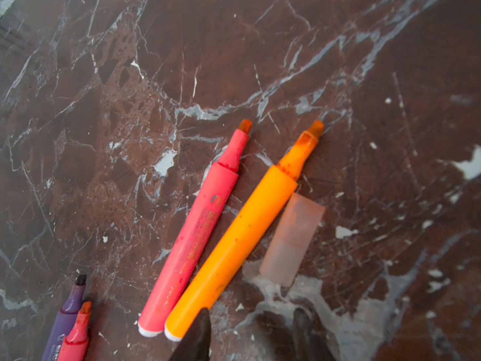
The distance between the lens and the red pen at (76, 342) is 155 millimetres.
The width across the pink pen at (220, 180) works out to 14 millimetres.
From the red pen at (76, 342) to the pink pen at (220, 180) it is 155 millimetres.
The physical length of the pink pen at (220, 180) comes to roughly 123 millimetres.
From the image, the width of the orange pen at (277, 186) is estimated at 15 millimetres.
In the real world, the longest dimension of the orange pen at (277, 186) is about 122 millimetres.
To grasp the pen cap at (301, 218), the gripper must open about 16 millimetres.
